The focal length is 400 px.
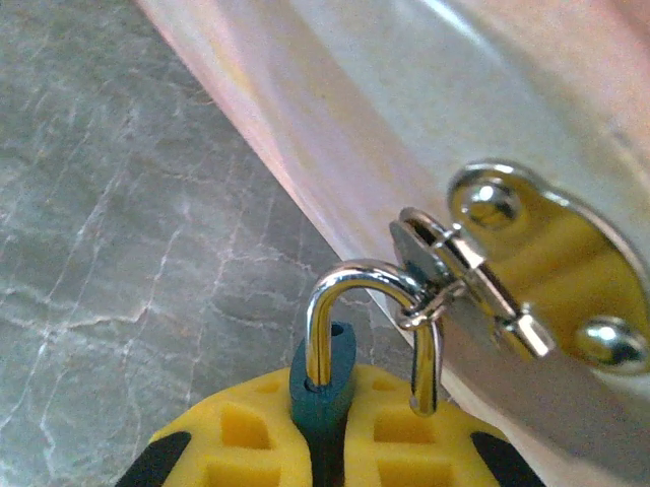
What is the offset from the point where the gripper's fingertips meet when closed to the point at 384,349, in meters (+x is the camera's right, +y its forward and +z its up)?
(0.015, 0.014, 0.006)

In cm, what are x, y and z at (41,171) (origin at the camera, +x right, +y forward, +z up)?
(-7.4, 10.1, 1.8)

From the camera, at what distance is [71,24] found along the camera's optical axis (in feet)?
0.361

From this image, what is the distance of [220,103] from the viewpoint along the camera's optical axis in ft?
0.367

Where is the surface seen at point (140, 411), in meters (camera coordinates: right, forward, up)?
(-0.045, 0.095, -0.041)

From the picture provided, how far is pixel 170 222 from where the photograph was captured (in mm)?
104

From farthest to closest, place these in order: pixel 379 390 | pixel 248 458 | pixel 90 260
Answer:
pixel 90 260 → pixel 379 390 → pixel 248 458

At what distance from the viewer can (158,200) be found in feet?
0.345

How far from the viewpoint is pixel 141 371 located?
0.097 metres

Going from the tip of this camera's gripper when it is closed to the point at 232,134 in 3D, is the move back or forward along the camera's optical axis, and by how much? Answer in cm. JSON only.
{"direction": "forward", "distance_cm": 1.8}

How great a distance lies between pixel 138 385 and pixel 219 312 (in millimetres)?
25

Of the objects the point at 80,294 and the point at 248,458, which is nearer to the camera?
the point at 248,458

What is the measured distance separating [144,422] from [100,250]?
1.73 inches

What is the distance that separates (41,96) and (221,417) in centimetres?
9.8

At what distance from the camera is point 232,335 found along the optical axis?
102 mm

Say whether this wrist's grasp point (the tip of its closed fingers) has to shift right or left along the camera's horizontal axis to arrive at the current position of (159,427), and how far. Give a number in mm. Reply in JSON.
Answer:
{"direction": "left", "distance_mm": 41}

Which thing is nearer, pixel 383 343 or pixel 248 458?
pixel 248 458

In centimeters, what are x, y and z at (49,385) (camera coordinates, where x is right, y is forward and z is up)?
(-6.6, 9.3, -3.4)

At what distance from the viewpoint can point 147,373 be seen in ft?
0.317

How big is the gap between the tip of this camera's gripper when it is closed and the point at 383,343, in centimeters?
2.1

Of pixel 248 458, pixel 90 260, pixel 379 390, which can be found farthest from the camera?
pixel 90 260

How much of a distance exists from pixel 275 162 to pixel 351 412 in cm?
6.5

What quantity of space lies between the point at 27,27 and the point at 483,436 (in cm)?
14.7

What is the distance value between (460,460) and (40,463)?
93 mm

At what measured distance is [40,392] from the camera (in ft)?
0.302

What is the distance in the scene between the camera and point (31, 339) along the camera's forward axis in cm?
9.4

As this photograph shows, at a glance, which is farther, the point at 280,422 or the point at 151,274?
the point at 151,274
